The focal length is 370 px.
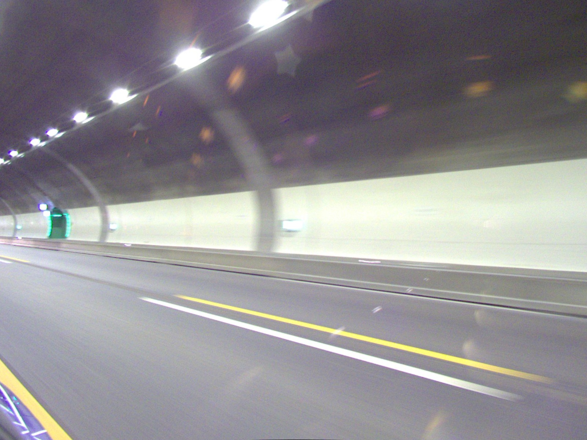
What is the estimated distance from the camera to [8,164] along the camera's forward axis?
3552 centimetres

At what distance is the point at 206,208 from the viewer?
2142 cm

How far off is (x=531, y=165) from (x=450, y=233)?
303 cm

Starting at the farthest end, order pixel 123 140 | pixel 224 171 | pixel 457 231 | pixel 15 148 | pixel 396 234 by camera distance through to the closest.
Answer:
1. pixel 15 148
2. pixel 123 140
3. pixel 224 171
4. pixel 396 234
5. pixel 457 231

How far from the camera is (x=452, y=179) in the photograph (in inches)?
470

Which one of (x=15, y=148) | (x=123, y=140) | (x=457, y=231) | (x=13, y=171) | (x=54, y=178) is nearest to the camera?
(x=457, y=231)

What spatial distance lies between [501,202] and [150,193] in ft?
70.1

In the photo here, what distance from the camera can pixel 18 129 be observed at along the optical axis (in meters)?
25.8

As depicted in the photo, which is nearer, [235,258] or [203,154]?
[235,258]

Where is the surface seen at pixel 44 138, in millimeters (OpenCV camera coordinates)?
(-17702, -5613, 26325)

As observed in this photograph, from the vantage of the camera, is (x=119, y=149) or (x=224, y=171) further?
(x=119, y=149)

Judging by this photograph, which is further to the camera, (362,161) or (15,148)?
(15,148)

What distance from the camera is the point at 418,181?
41.7ft

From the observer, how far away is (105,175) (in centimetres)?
2768

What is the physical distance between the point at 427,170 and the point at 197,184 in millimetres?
13474

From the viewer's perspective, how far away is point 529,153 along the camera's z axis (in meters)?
10.3

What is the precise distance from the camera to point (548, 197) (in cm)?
1027

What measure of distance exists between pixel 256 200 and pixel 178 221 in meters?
7.72

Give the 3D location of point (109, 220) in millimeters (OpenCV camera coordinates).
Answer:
(-15245, 78, 30705)

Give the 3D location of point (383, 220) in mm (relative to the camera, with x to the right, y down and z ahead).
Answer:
(3417, 14, 13749)

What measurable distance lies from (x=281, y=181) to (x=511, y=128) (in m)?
9.57

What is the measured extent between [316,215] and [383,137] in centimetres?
462

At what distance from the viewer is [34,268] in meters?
12.0
